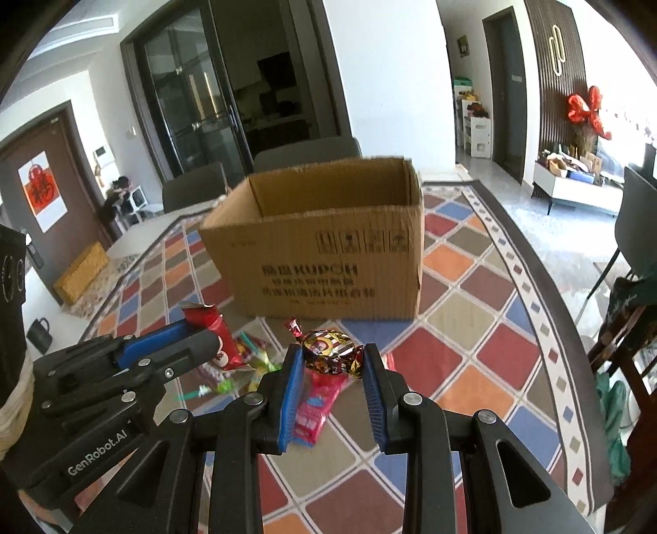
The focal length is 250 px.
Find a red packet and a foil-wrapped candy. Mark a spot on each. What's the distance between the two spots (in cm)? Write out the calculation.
Red packet: pixel (201, 316), depth ≈ 13.2 cm
Foil-wrapped candy: pixel (329, 351), depth ≈ 11.8 cm
Difference across the image ≈ 7.5 cm
Depth difference = 13.2 - 11.8 = 1.4 cm
Distance = √(difference across the image² + depth difference²) = √(7.5² + 1.4²) = 7.6 cm
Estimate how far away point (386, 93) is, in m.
1.05
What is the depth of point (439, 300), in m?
0.30
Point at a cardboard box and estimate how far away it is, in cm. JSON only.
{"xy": [327, 240], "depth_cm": 22.0}
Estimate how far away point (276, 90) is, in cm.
267.5
